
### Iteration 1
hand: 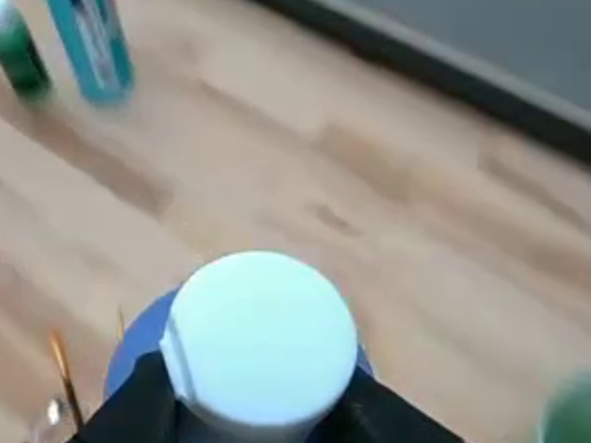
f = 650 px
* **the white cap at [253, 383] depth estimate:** 8.9 cm
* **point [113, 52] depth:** 52.0 cm

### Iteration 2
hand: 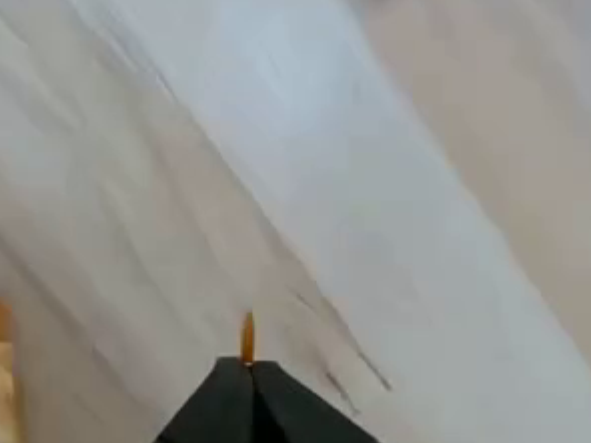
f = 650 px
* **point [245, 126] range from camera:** 16.0 cm
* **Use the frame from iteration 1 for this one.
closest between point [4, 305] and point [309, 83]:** point [4, 305]
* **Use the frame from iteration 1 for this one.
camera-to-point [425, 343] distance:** 45.8 cm
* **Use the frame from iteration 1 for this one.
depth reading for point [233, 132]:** 54.5 cm
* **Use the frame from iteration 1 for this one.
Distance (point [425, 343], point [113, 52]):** 32.6 cm
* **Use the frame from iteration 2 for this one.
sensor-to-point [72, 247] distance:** 15.4 cm
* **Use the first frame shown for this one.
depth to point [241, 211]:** 50.8 cm
